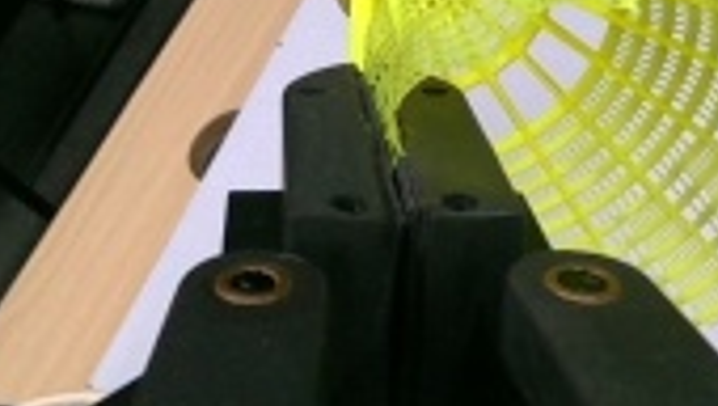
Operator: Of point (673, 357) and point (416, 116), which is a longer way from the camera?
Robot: Point (416, 116).
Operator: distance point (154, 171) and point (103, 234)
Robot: 1.8 inches.
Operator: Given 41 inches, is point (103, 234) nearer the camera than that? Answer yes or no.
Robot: Yes.
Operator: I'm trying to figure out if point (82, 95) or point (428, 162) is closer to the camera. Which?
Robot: Point (428, 162).
